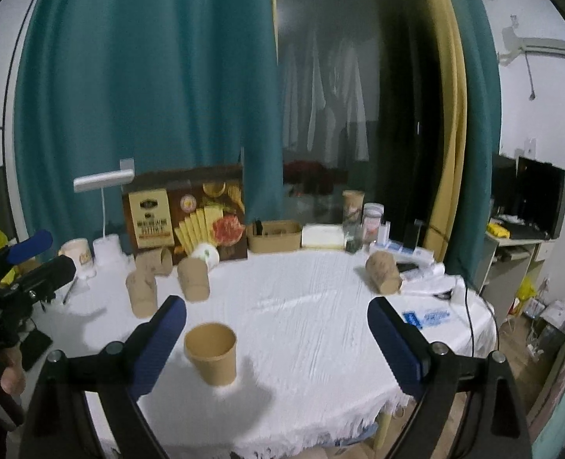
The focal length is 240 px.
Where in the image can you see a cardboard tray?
[274, 234]

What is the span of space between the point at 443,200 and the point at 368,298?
698 millimetres

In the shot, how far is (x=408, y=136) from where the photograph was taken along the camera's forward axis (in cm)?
102.7

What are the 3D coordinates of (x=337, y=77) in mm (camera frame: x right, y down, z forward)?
(336, -905, 1191)

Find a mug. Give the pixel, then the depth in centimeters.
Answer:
[77, 256], 50.4 centimeters

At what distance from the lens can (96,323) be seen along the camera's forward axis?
359mm

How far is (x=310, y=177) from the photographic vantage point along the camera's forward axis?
1220 millimetres

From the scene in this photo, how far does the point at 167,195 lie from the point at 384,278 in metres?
0.55

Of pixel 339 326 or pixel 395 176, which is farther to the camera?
pixel 395 176

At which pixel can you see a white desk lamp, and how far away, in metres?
(102,181), 0.422 metres

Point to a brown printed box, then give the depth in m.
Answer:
[188, 218], 0.587 m

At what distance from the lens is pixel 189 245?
0.61 meters

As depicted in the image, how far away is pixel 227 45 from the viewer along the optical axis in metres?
0.52

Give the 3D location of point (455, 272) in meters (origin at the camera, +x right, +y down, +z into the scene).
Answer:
(0.823, 0.201, 0.907)

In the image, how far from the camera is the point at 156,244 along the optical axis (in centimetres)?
58.4

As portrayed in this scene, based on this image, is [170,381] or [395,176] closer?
[170,381]

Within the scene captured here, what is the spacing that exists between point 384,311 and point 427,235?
101.0cm

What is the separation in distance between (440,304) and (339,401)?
319 millimetres

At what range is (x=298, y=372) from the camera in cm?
31.4

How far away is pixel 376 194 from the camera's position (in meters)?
1.33

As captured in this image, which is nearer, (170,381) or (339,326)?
(170,381)
